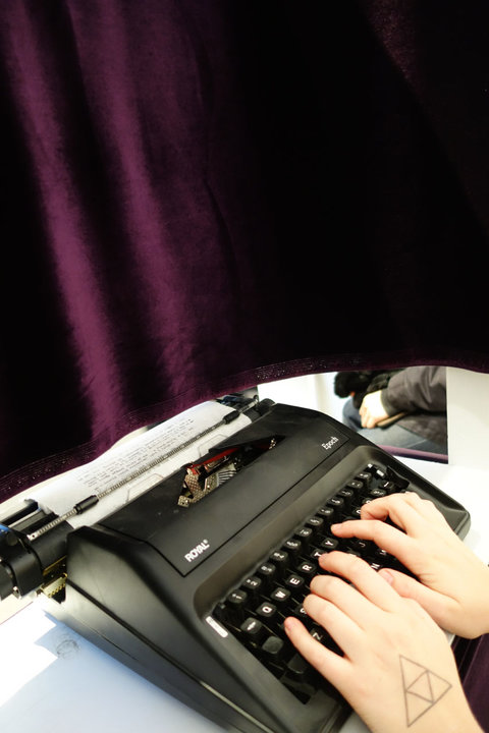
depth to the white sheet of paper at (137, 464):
63 cm
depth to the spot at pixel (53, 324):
55 cm
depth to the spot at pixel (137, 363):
63 cm
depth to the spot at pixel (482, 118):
60 cm
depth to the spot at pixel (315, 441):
64 cm
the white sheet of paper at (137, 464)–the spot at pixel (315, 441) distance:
16 cm
